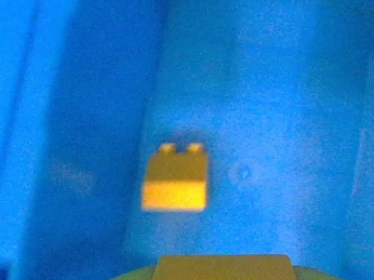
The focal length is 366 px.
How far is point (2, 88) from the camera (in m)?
0.109
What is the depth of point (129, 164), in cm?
19.9
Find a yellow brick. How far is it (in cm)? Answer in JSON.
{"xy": [176, 179], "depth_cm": 18.5}
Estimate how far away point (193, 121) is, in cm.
21.7
